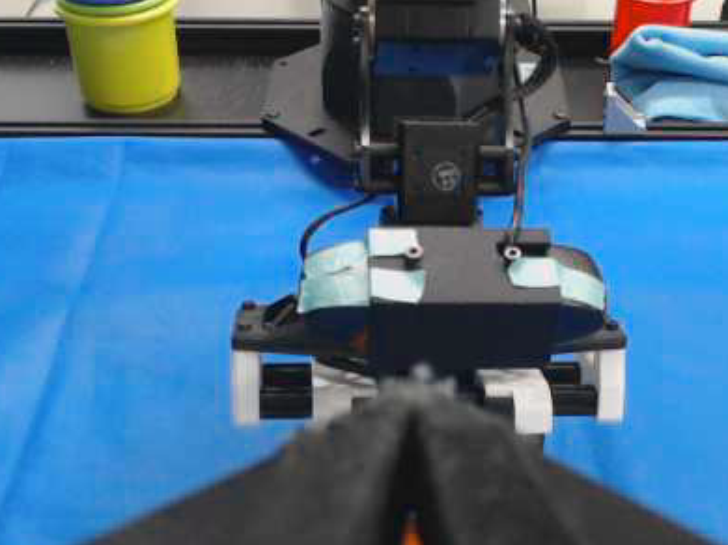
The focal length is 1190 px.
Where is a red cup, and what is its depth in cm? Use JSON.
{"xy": [656, 6], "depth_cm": 88.6}
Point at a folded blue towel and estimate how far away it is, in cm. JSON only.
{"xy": [727, 69], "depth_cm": 82.6}
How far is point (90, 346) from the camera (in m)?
0.606
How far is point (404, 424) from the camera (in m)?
0.107
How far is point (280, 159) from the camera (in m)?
0.765
